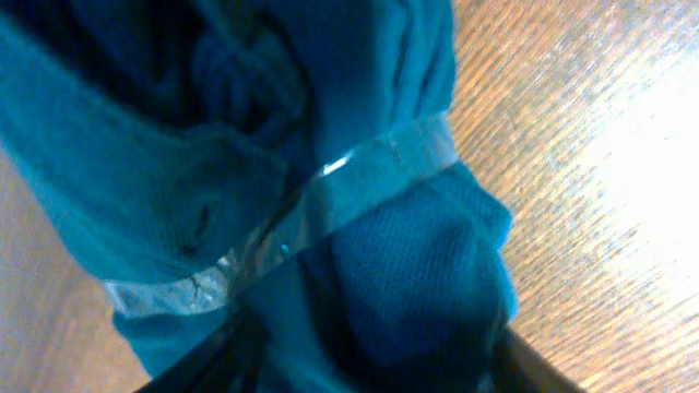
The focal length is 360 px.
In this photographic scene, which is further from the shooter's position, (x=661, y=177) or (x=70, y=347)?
(x=70, y=347)

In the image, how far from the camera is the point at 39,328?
0.227 meters

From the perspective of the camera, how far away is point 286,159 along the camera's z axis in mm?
110

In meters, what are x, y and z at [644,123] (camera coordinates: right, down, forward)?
(0.081, -0.019, 0.095)

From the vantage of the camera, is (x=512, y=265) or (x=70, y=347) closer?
(x=512, y=265)

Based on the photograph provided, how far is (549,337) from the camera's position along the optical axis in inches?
4.73

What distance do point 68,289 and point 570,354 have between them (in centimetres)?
25.3

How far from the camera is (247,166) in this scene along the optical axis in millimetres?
111

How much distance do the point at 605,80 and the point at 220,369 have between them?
11.8 cm

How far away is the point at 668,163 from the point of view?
9.6cm

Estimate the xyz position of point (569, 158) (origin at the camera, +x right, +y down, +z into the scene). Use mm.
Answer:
(66, -11, 103)

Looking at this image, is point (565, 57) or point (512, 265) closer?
point (565, 57)

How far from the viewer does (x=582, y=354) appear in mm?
118

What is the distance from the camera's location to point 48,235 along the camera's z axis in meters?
0.196

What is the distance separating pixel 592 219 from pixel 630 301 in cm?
2.9

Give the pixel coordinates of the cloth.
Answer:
[415, 262]

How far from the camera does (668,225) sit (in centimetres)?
10.0

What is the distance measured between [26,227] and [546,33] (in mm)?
267
